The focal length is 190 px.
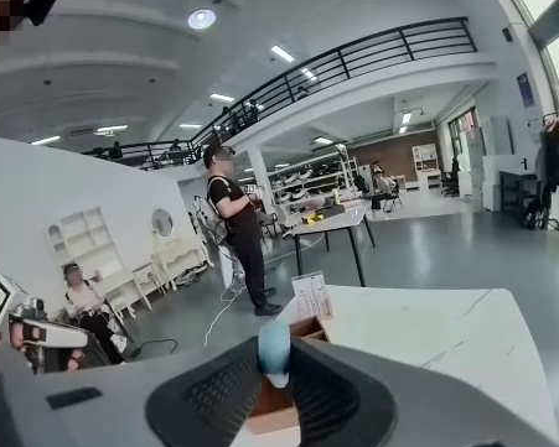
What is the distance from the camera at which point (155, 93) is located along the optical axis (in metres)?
5.163

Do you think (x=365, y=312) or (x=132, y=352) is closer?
(x=365, y=312)

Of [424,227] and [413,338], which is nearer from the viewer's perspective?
[413,338]

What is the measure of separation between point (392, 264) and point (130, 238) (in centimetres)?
419.1

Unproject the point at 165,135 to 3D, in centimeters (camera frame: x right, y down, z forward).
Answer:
(-491.9, -396.6, 724.3)

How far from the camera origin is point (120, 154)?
14.894ft

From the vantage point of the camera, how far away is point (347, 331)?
0.430 m

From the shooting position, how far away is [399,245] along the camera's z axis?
241.6 centimetres

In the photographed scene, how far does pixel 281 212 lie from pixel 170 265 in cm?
257.7

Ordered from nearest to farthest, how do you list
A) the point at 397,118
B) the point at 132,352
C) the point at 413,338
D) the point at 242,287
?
the point at 413,338, the point at 132,352, the point at 242,287, the point at 397,118

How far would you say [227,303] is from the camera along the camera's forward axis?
7.124ft

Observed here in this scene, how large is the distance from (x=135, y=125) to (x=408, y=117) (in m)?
9.386

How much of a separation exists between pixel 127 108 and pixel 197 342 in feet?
26.092

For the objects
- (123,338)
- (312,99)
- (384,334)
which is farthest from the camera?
(312,99)

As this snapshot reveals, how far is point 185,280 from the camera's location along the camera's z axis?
10.829ft

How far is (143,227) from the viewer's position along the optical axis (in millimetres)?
3143

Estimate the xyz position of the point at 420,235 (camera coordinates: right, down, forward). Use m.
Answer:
(2.193, 0.137, 2.515)

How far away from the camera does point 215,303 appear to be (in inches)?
88.44

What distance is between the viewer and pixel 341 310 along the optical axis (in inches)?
20.46

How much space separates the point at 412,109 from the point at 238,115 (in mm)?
4552

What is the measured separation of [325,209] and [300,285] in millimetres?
1472

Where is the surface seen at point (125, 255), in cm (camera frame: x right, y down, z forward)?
(-274.0, 49.7, 275.4)

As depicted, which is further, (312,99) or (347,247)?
(312,99)
